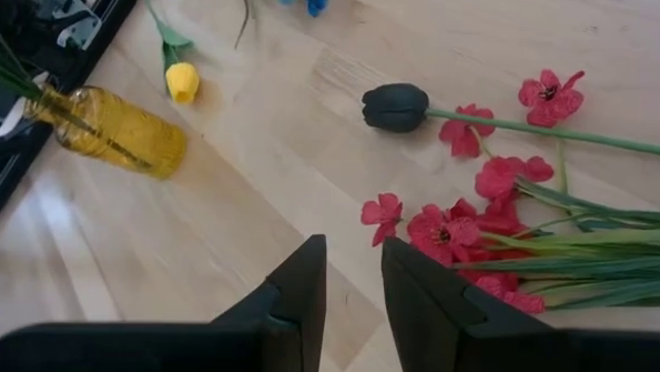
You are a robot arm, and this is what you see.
Prompt: Any idea how far the surface at x=75, y=284 is from the dark bud at x=394, y=104? If it isn't there, say "unknown".
Response: 41.2 cm.

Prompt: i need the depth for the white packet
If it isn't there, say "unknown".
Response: unknown

Prompt: Find the distance between the surface at x=397, y=163 and the yellow bud at x=181, y=82. If it isn't there, say "unknown".
Response: 24.8 cm.

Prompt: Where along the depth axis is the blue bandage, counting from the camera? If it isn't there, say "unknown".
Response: unknown

